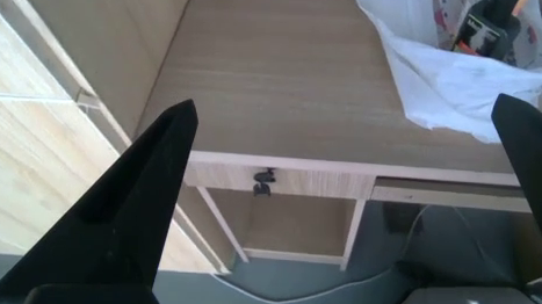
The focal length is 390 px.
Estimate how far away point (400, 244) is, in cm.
108.7
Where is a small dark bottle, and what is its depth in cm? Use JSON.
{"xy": [489, 30], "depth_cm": 46.4}
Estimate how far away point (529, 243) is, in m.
1.003
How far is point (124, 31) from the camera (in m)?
0.449
